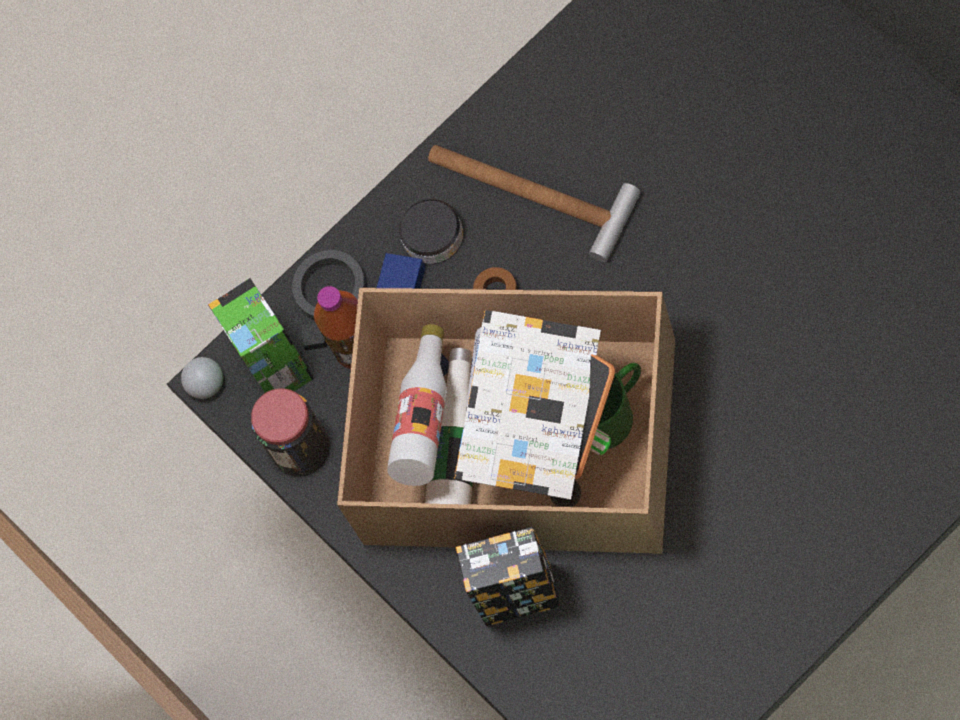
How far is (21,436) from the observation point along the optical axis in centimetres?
503.5

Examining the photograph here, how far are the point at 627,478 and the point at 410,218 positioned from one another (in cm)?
48.0

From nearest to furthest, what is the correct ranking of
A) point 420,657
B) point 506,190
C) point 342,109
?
point 506,190 → point 420,657 → point 342,109

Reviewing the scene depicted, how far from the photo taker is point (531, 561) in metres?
3.735

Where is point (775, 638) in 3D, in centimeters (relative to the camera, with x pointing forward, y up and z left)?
(381.3, -35.8, -38.0)

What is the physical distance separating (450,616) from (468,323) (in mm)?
394

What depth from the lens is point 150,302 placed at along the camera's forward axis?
16.687ft

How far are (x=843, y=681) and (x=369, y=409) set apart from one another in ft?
3.608

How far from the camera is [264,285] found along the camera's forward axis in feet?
16.610

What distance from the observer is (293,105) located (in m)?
5.178

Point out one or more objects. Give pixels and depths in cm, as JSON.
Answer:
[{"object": "block", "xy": [312, 337], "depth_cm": 405.0}, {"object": "ball", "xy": [202, 378], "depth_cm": 401.5}]

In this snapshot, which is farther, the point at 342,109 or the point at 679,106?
the point at 342,109

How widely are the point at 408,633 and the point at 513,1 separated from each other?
3.771 ft

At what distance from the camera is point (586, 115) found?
412.3 cm

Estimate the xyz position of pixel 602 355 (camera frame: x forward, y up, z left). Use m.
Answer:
(3.988, 0.006, -0.165)

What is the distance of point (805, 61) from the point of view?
161.36 inches

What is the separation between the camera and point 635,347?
13.072ft

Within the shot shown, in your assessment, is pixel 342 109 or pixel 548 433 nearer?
pixel 548 433
